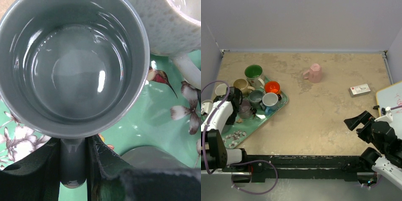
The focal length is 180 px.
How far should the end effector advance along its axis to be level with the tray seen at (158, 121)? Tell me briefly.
Something like 0.042 m.
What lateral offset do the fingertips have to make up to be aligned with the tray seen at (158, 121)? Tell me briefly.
Estimate: 0.090 m right.
